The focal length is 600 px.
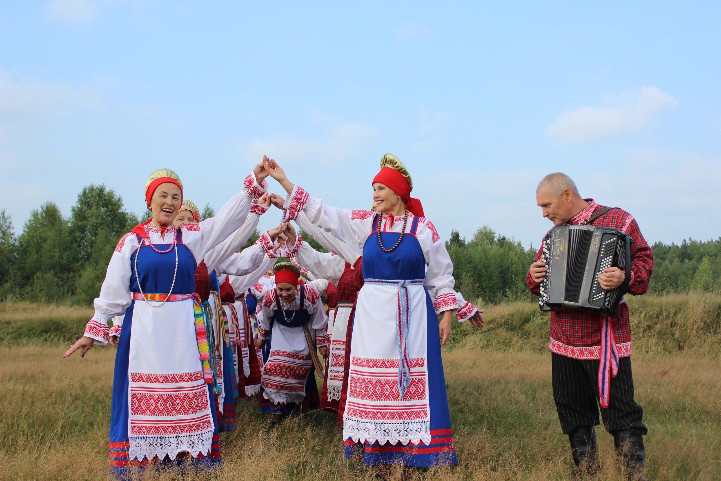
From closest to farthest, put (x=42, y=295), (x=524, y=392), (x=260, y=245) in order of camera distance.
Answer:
(x=260, y=245) < (x=524, y=392) < (x=42, y=295)

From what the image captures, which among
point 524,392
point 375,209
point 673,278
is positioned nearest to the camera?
point 375,209

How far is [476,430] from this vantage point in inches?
214

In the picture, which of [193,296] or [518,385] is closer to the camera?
[193,296]

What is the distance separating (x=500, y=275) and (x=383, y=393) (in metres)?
17.0

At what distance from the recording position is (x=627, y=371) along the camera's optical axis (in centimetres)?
378

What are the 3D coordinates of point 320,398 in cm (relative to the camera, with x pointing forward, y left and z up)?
(702, 47, -185)

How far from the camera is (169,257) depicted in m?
3.97

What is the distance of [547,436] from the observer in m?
5.14

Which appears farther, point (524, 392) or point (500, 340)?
point (500, 340)

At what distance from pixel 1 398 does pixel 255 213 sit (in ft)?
14.4

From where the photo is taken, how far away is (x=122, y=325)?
397cm

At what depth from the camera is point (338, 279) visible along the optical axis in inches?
257

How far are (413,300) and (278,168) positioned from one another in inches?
54.1

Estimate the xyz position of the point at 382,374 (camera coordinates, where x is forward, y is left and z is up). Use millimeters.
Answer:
(3908, -141, -875)

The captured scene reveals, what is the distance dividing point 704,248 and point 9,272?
32.0 meters

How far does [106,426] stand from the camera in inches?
224

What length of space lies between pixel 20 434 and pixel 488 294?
15552 mm

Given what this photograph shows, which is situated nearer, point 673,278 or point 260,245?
point 260,245

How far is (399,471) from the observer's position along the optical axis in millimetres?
3764

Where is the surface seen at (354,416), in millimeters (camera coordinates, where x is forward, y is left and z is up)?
(3930, 40, -1154)

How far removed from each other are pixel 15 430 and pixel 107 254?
2630 cm

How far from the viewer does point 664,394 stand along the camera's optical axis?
6.71 m
